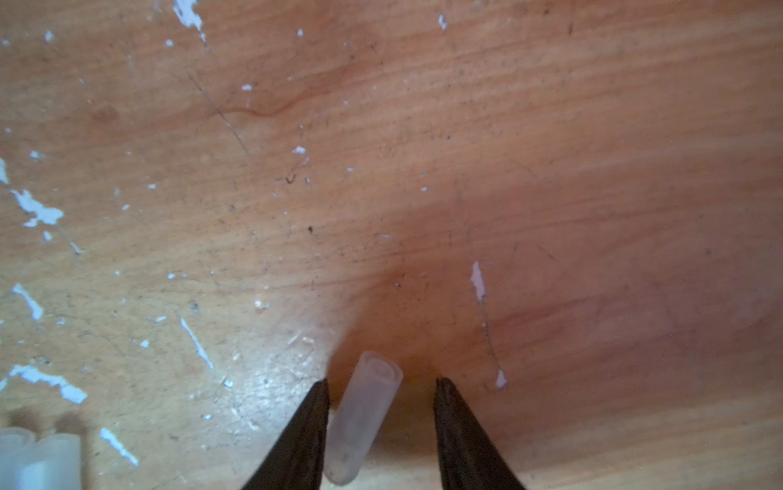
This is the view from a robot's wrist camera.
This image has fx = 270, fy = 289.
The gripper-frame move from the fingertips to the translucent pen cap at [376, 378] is 0.1 cm to the left, 0.6 cm up and 0.1 cm forward.
